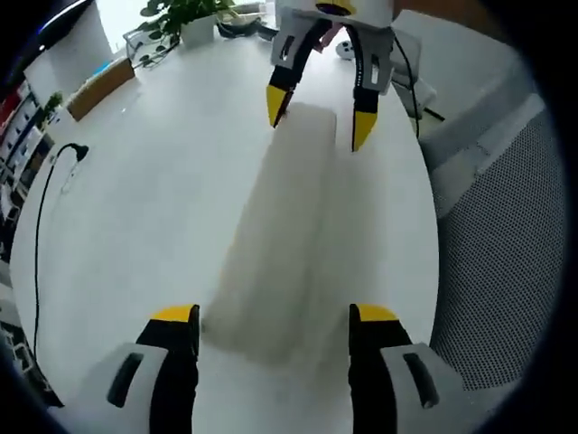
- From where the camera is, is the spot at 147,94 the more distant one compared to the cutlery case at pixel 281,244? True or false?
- true
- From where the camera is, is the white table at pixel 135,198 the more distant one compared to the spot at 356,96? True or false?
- true
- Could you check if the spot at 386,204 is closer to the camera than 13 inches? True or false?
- true
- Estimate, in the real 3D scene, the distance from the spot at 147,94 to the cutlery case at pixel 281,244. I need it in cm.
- approximately 45.8 centimeters
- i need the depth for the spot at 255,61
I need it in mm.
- approximately 315 millimeters
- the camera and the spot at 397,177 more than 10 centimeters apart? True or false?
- true
